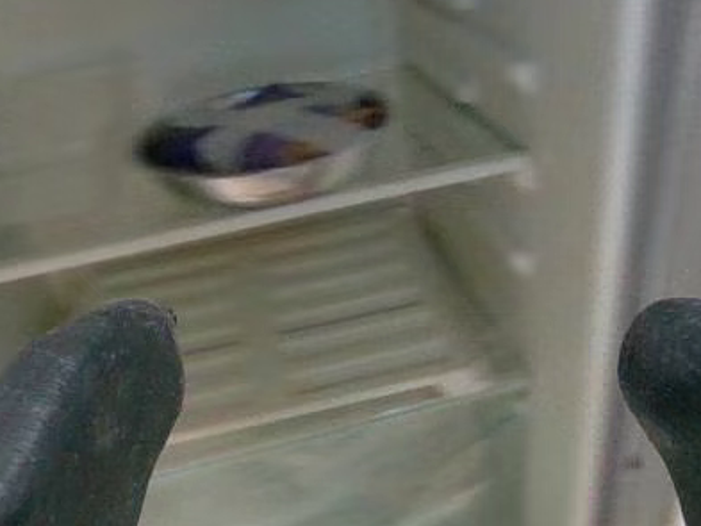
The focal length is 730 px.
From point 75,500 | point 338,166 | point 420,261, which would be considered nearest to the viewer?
point 75,500

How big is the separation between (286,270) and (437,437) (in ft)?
0.68

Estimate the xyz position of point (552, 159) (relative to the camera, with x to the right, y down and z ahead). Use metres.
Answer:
(0.121, -0.062, 0.437)

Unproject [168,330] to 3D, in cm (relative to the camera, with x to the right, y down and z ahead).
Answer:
(-2.5, 0.9, 10.0)

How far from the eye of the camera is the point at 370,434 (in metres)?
0.56

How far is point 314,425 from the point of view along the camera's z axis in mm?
534

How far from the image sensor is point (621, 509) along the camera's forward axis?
47.0cm

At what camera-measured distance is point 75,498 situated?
0.07m

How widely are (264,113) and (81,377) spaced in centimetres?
43.1

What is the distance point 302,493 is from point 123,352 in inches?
20.71

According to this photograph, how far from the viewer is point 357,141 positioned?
0.43 meters

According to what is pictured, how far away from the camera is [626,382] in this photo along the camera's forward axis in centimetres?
10.1

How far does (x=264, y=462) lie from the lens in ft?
1.79

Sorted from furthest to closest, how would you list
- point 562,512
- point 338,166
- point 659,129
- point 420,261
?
point 420,261 → point 562,512 → point 338,166 → point 659,129

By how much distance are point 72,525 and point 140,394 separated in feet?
0.07

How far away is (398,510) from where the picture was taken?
626mm

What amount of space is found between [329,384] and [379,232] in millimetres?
206

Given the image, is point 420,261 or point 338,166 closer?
point 338,166

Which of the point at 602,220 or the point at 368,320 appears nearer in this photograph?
the point at 602,220

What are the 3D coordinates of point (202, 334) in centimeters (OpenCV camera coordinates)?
(-12.6, 6.1, 61.0)

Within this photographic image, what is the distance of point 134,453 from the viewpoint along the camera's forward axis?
0.09 m

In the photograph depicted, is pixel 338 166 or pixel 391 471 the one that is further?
pixel 391 471

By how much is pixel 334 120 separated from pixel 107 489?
0.40 metres
